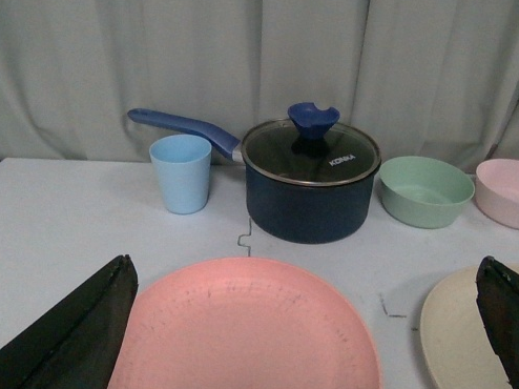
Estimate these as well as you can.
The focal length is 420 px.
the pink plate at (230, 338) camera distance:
39 cm.
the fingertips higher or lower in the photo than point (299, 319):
Higher.
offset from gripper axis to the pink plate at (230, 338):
4 cm to the left, 26 cm down.
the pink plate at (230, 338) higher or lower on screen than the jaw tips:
Lower.
